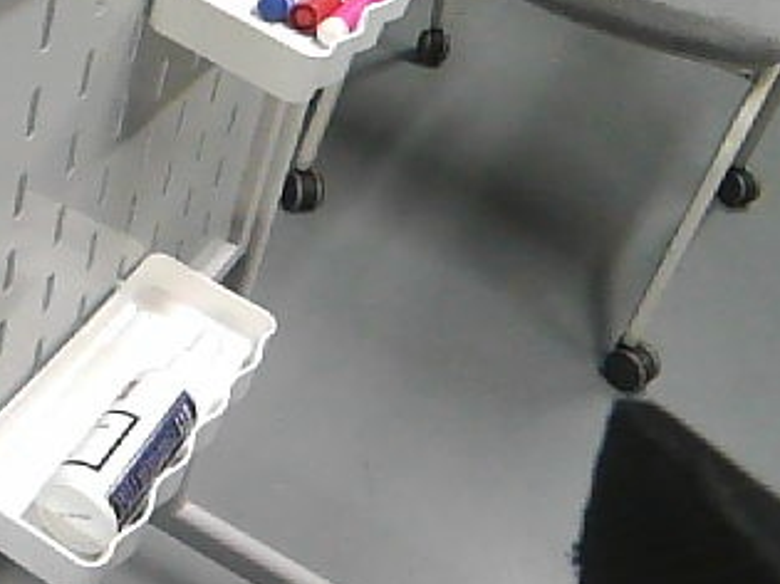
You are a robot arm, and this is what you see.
Toward the marker at 360,6: must the white tray at 167,303 shift left or right in the frame? Right
Compared with 8 inches, is the white tray at 167,303 narrower? True or false? True
To put the marker at 360,6 at the white tray at 167,303, which way in the frame must it move? Answer with up or down. Down
